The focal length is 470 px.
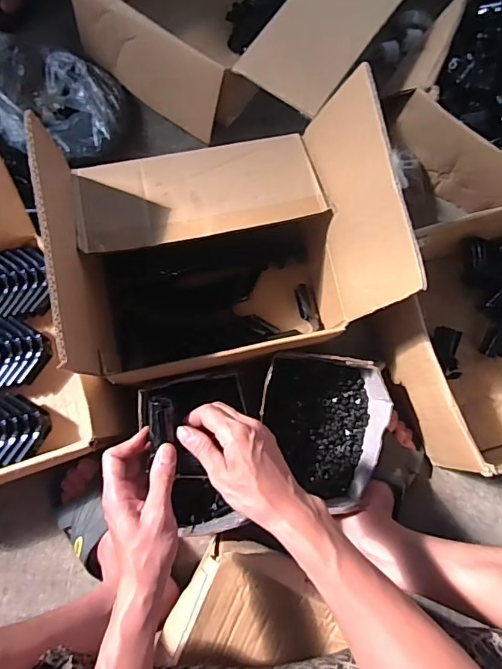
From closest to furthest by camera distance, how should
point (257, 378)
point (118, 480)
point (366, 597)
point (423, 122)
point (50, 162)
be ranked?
point (366, 597) → point (118, 480) → point (50, 162) → point (257, 378) → point (423, 122)

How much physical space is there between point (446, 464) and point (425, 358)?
0.552ft

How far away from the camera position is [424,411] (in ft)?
2.12

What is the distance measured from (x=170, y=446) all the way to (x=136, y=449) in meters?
0.04

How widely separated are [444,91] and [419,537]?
615 millimetres

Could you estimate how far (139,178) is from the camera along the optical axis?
1.967ft

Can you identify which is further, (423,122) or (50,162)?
(423,122)

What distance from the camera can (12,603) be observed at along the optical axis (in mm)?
637

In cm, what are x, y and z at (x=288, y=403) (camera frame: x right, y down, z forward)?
(5.6, 10.2, 69.1)

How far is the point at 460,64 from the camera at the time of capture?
0.68 metres

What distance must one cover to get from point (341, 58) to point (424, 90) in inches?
5.05

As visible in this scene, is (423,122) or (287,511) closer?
(287,511)

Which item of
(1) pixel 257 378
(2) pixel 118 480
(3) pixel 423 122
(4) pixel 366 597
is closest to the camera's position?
(4) pixel 366 597

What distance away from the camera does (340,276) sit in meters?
0.59

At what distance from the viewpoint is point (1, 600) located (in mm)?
636

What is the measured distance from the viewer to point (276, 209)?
57.3cm

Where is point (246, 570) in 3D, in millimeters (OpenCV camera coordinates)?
(-5, 279, 550)

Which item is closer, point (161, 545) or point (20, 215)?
point (161, 545)

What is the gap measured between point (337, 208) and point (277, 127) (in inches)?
10.27

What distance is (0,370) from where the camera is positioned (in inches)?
23.13

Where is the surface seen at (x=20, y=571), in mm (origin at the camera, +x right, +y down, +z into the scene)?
(-318, 328, 644)

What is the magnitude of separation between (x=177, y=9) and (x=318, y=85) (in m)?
0.38

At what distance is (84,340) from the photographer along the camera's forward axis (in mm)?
508
